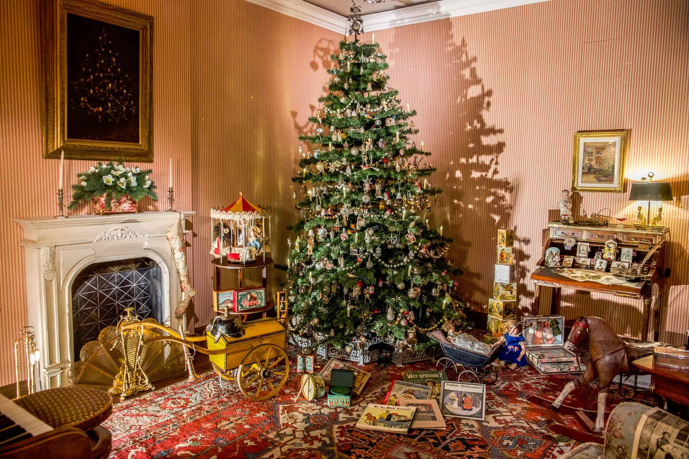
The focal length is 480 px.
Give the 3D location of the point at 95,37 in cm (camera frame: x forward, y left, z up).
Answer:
(445, 230, 177)

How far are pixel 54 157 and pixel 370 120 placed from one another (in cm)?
310

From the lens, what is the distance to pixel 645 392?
4.55 meters

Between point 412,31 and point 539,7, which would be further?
point 412,31

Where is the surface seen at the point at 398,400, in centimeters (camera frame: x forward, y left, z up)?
(422, -47, -150)

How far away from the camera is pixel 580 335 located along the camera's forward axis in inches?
158

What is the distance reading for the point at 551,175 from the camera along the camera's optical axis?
6066 mm

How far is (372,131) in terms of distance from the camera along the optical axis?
521cm

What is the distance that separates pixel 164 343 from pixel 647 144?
5.64m

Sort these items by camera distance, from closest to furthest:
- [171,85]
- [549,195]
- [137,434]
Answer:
[137,434] < [171,85] < [549,195]

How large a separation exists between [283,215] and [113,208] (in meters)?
2.61

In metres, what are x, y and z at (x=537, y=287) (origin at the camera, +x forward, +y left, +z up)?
(5.65, -2.27, -0.68)

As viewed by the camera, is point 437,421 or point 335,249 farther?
point 335,249

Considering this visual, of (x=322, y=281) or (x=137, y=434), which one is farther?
(x=322, y=281)

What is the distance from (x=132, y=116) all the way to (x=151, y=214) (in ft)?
3.24

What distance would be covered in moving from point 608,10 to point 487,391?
14.8ft

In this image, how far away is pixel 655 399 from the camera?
3750mm

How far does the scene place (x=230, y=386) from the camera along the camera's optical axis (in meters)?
4.57

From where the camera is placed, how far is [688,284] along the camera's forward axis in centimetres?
528

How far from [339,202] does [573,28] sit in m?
3.54

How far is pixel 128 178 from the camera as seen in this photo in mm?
4727

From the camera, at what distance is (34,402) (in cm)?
236

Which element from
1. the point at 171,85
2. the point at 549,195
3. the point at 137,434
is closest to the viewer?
the point at 137,434
